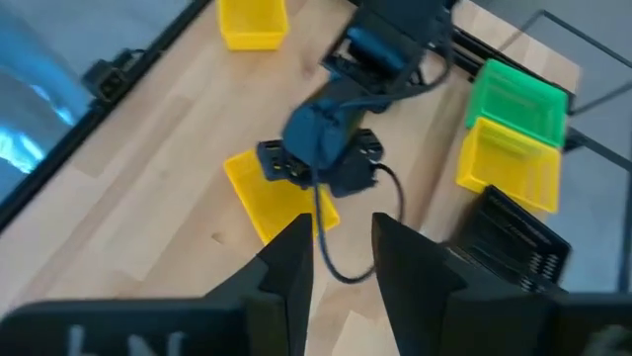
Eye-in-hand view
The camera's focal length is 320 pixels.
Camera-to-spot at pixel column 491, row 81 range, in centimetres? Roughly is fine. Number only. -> 58
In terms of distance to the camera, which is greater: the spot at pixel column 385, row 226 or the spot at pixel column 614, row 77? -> spot at pixel column 614, row 77
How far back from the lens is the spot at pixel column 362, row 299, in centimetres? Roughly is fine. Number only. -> 49
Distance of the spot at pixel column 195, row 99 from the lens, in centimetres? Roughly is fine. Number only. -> 54
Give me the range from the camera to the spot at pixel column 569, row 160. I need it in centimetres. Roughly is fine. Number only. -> 180
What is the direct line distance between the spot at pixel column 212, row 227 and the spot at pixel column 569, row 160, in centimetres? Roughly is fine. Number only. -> 208
